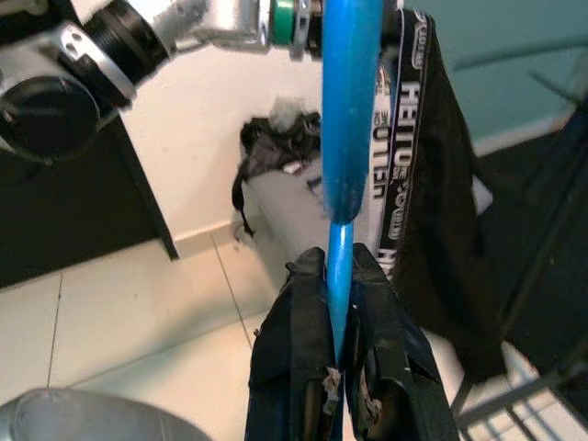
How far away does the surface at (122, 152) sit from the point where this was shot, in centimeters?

100 cm

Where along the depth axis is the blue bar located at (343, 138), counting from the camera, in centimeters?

7 cm

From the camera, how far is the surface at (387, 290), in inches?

3 in

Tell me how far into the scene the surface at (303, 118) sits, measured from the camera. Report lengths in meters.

1.03 m

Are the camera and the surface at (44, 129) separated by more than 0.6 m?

no

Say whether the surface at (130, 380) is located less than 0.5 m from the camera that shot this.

no

